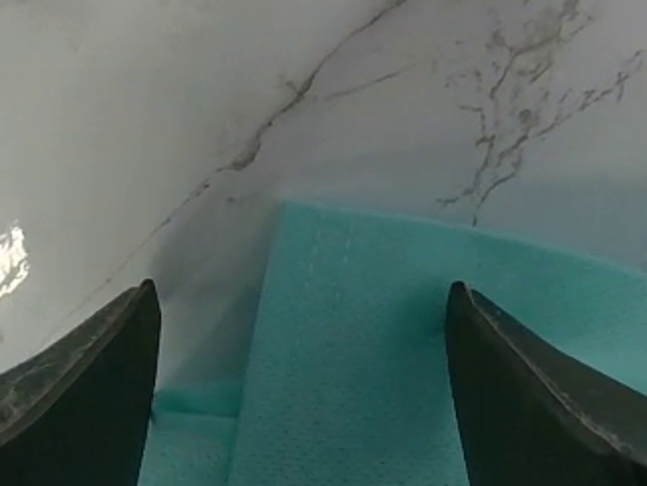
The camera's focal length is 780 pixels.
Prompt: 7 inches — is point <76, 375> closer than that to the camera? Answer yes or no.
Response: yes

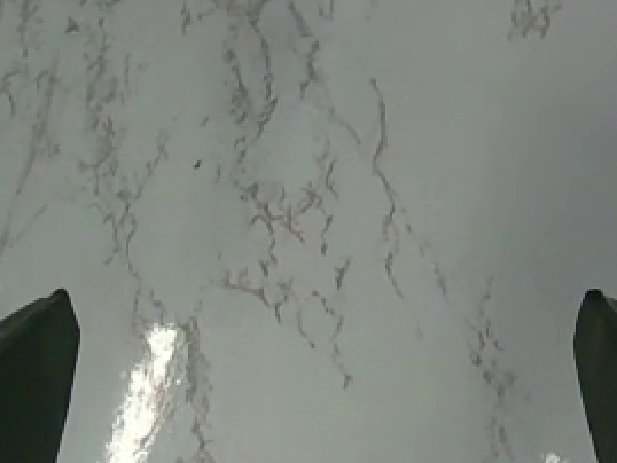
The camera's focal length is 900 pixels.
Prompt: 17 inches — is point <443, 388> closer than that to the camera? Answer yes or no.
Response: yes

